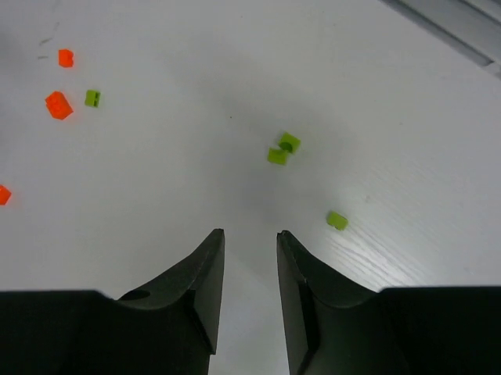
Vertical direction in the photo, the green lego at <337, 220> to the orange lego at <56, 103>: up.
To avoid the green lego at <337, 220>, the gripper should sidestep left.
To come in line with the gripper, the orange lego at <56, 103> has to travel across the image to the right.
